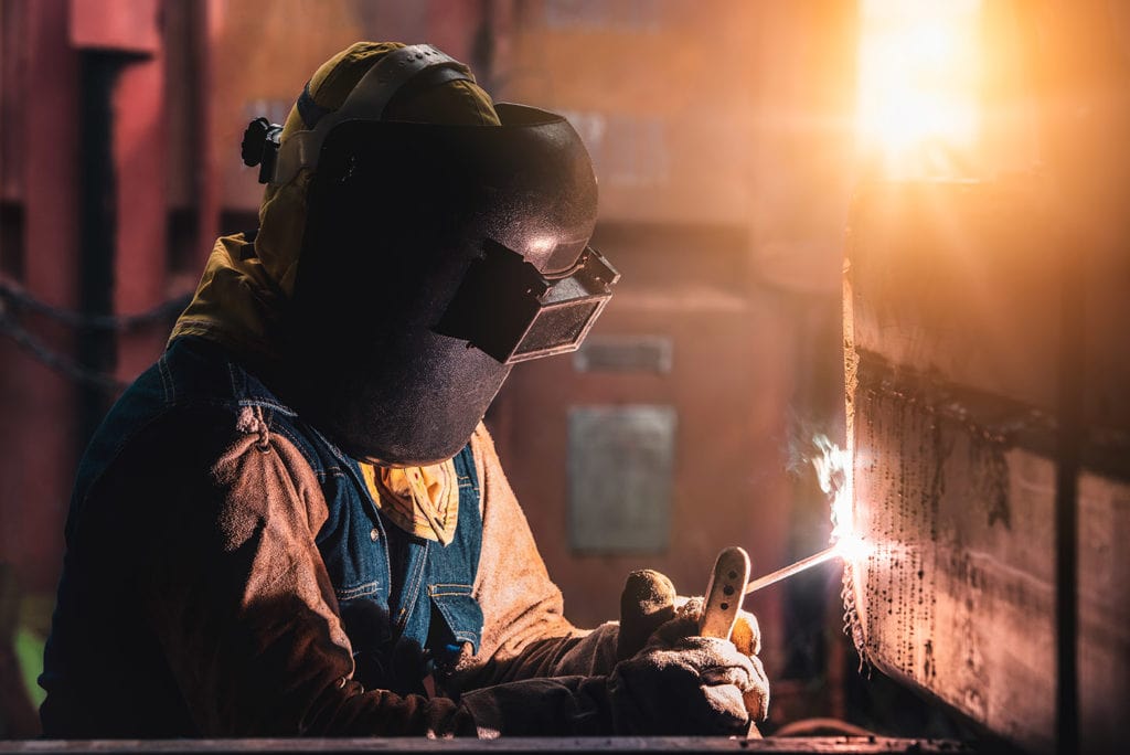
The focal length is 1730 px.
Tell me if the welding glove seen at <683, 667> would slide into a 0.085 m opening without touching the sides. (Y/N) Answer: N.
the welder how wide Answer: Close to 0.59 m.
